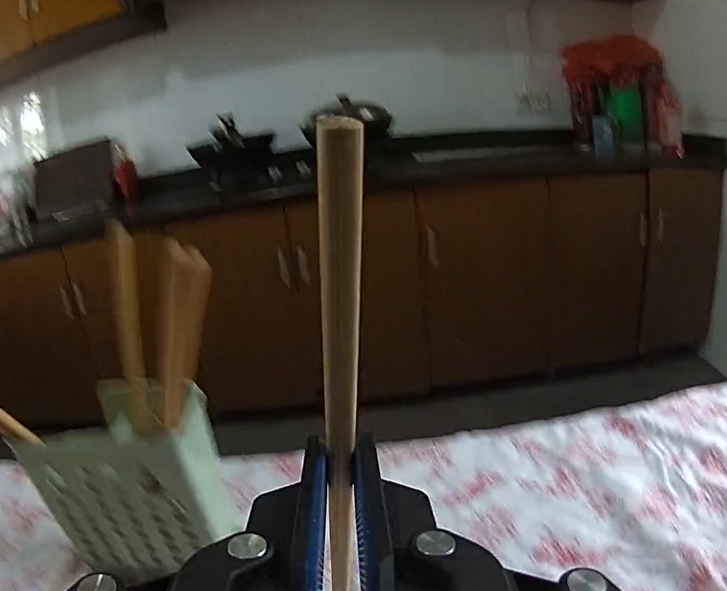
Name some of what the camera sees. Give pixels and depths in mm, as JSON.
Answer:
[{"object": "holder", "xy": [137, 479], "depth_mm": 246}]

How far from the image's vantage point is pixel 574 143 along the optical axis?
1.80 m

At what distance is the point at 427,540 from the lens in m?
0.08

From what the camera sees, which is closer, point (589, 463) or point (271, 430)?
point (589, 463)

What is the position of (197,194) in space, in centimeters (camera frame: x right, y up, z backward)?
(-54.0, 33.6, -151.1)

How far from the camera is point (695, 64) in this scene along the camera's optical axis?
136.4 centimetres

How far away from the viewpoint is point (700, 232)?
1.41 metres

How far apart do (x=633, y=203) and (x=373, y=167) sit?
2.771ft

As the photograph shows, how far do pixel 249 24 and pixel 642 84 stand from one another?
153.1cm

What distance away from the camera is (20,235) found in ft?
5.06

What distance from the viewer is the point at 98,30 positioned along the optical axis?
1.37 metres

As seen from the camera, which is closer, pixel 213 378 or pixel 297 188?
pixel 297 188

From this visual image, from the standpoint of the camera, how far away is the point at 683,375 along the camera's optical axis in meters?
1.49

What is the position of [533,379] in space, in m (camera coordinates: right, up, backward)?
(0.593, -0.286, -1.612)

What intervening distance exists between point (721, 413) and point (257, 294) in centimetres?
123.6

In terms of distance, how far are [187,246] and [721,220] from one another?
180.8 centimetres

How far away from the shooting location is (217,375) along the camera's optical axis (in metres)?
1.50

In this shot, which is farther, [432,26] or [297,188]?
[432,26]
